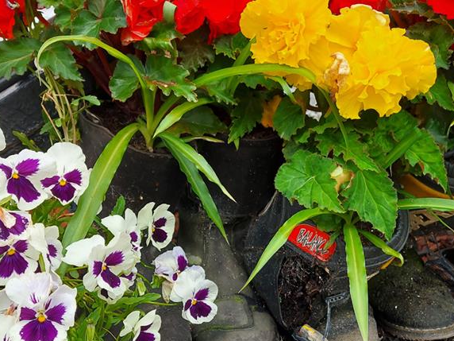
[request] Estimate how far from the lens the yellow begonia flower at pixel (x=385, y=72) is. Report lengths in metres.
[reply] 1.077 m.
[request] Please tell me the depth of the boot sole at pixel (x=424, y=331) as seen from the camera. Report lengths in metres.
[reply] 1.320 m.
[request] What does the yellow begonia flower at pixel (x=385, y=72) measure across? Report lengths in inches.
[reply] 4.5 in.
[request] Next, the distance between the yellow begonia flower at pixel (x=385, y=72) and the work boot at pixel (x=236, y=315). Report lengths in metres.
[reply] 0.368 m.
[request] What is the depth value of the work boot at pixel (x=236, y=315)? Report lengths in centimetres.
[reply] 125.9 cm.
